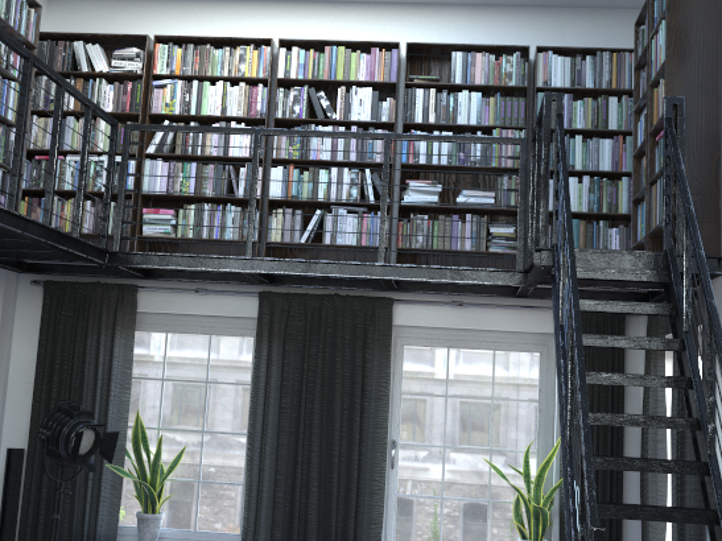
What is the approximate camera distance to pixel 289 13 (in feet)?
27.7

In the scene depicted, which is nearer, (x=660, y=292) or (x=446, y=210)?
(x=660, y=292)

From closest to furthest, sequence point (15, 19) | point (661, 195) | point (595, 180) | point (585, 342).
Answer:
point (585, 342) → point (661, 195) → point (15, 19) → point (595, 180)

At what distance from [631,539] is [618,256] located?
2680 mm

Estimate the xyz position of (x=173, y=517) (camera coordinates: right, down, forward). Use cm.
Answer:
(-130, 171, 828)

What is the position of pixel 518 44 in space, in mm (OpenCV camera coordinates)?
(1125, -1620, 8285)

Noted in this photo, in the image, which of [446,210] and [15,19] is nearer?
[15,19]

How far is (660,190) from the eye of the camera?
20.8ft

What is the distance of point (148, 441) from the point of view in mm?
8200

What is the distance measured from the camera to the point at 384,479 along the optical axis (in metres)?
8.00

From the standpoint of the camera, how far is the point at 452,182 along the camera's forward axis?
8.21m

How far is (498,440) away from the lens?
815 centimetres

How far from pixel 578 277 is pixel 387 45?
2912 mm

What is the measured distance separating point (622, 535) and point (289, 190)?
10.4ft

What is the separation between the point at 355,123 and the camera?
8.08 metres

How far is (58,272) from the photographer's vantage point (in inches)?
328

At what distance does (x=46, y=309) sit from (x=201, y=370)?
117 centimetres

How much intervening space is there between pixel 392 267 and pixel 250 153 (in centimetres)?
150

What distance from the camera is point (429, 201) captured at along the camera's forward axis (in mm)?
7941

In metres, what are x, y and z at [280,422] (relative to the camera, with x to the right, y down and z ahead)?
(-0.55, 1.03, 8.01)

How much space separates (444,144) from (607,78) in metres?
1.21

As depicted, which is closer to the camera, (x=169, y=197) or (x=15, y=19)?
(x=15, y=19)

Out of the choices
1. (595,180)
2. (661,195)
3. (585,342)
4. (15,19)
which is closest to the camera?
(585,342)
